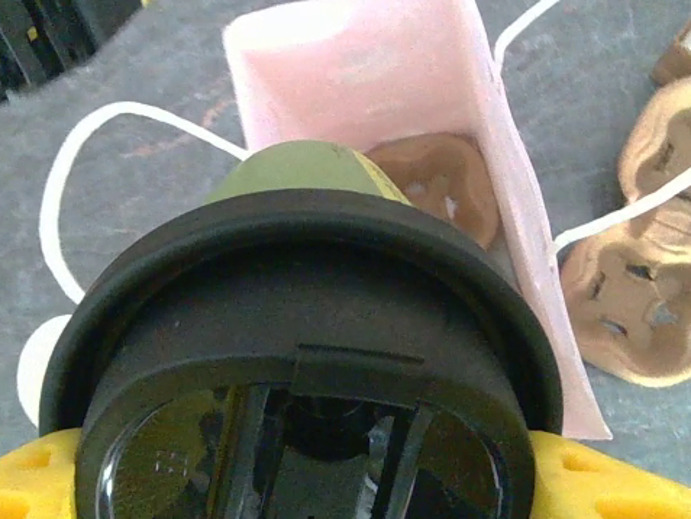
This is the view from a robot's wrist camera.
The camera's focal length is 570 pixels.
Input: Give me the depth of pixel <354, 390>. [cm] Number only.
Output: 7.1
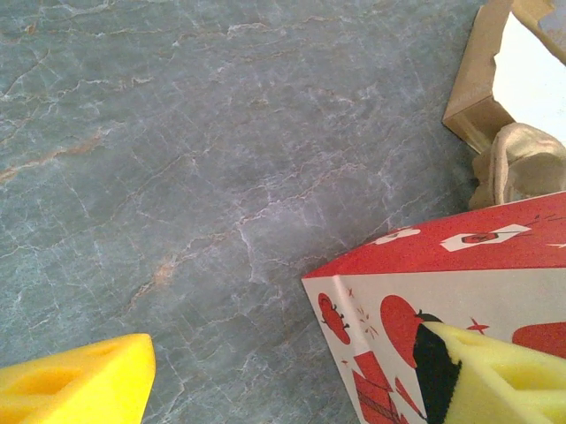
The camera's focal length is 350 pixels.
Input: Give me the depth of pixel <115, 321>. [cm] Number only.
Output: 21.7
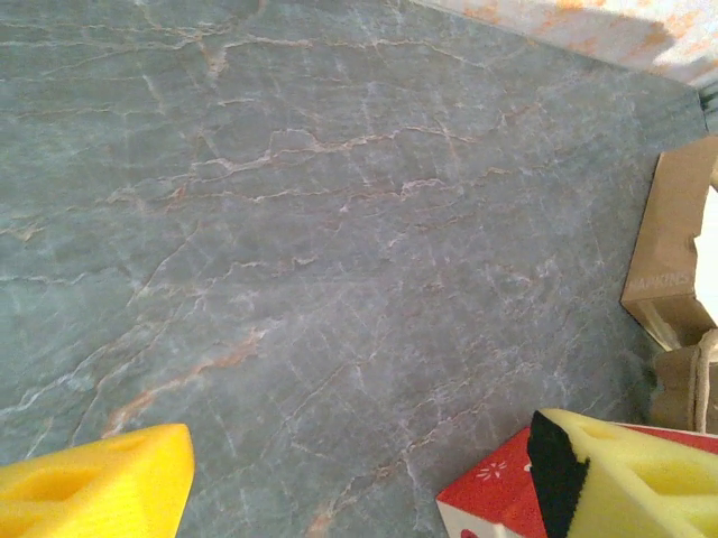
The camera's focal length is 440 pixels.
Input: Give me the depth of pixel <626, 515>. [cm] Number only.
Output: 6.1
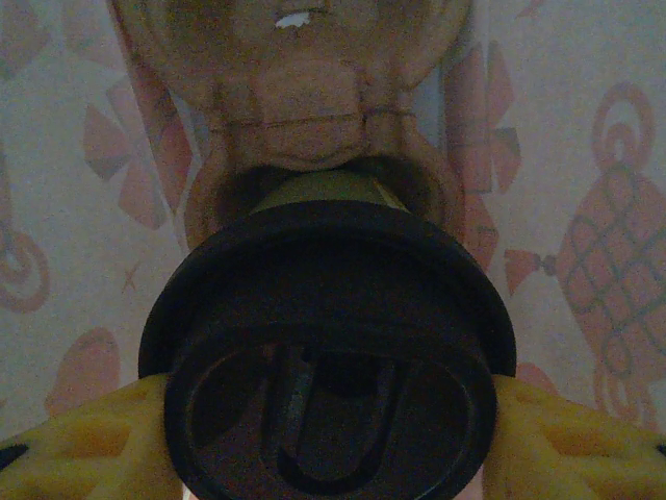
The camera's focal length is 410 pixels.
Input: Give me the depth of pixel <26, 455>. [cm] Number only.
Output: 6.1
